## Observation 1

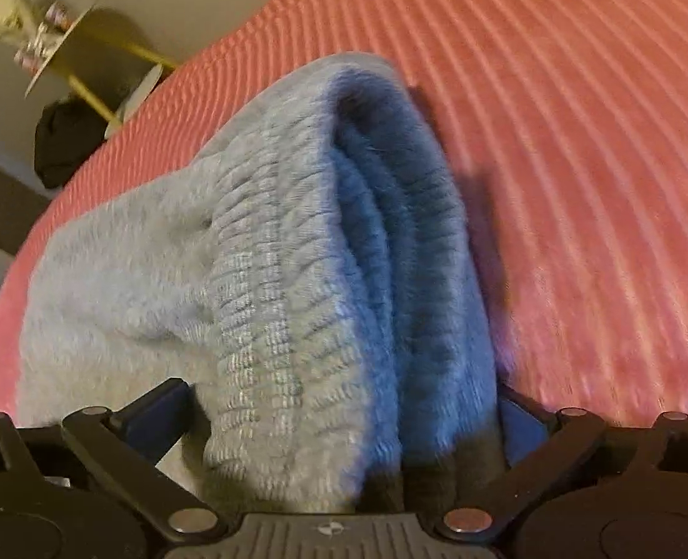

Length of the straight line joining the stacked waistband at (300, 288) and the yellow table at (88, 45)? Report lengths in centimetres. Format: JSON {"answer_cm": 247.7}
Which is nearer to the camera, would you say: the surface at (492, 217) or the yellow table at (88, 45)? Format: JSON {"answer": "surface at (492, 217)"}
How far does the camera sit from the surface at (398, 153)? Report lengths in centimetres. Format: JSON {"answer_cm": 13.2}
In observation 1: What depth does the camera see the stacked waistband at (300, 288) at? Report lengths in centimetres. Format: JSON {"answer_cm": 9.9}
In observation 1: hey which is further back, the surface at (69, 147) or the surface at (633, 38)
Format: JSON {"answer": "surface at (69, 147)"}
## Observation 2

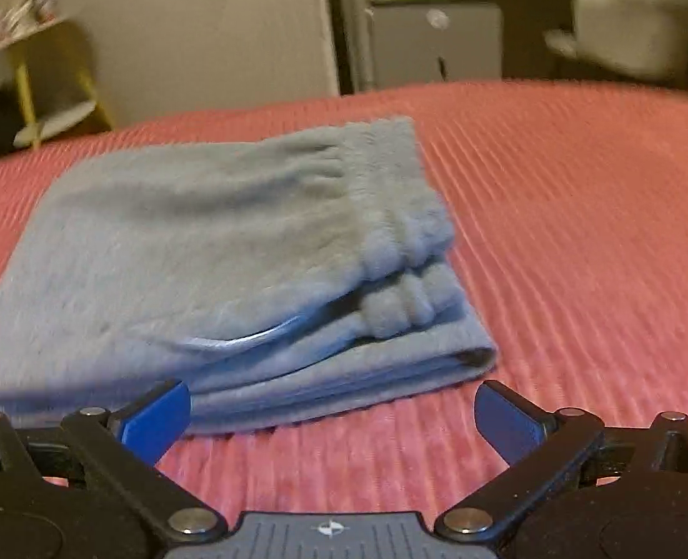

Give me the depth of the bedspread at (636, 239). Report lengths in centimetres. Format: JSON {"answer_cm": 34.7}
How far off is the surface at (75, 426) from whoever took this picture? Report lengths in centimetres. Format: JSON {"answer_cm": 7.9}
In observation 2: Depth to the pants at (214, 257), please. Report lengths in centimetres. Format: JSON {"answer_cm": 29.1}
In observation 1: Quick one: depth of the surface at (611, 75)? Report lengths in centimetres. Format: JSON {"answer_cm": 16.3}
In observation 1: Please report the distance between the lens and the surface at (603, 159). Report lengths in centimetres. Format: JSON {"answer_cm": 15.2}
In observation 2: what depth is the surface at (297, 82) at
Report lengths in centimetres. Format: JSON {"answer_cm": 204.3}
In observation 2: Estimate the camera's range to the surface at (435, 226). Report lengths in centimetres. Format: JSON {"answer_cm": 25.8}
